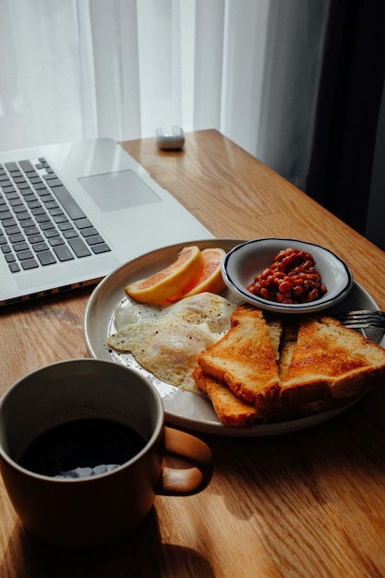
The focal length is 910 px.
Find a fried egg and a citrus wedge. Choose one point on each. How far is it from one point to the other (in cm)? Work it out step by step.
Fried egg: pixel (172, 334), depth ≈ 75.1 cm
Citrus wedge: pixel (169, 279), depth ≈ 81.6 cm
Difference across the image ≈ 4.7 cm
Depth difference = 81.6 - 75.1 = 6.5 cm
Straight-line distance = √(difference across the image² + depth difference²) = √(4.7² + 6.5²) = 8.0 cm
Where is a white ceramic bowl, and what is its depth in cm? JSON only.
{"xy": [264, 258], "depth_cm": 85.5}
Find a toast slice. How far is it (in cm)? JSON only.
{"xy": [246, 357], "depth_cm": 71.8}
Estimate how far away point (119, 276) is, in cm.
84.6
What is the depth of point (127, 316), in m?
0.797
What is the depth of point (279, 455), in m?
0.684
